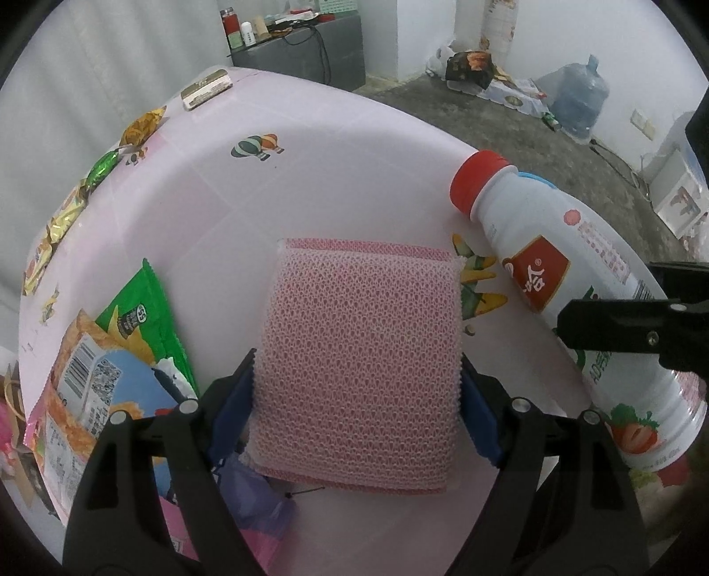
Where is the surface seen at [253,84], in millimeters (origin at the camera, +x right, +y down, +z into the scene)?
(-138, -266, 276)

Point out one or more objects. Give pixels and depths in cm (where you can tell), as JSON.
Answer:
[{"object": "pink table", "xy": [333, 177], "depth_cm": 17.2}, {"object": "green wrapper", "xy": [142, 310], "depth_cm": 13.3}, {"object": "pink mesh sponge", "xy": [364, 355]}, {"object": "bottle", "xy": [554, 266], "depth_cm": 8.8}, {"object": "orange-and-blue snack bag", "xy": [80, 386]}]

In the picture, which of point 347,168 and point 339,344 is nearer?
point 339,344

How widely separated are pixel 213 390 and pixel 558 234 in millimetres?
145

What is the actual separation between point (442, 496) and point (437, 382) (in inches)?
2.49

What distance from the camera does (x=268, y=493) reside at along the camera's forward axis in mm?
92

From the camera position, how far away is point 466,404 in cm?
8.5

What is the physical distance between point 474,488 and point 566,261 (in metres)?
0.108

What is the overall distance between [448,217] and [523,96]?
4.513 ft

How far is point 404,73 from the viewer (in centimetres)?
107.5

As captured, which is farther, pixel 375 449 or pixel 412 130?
pixel 412 130

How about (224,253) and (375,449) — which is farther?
(224,253)

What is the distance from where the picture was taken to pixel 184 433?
2.21 inches

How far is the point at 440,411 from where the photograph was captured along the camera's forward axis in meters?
0.085

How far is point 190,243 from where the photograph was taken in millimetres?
162

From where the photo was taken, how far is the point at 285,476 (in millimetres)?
82

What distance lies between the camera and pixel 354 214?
0.157m

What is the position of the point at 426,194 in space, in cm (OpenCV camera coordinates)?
(4.4, -5.5, 16.0)
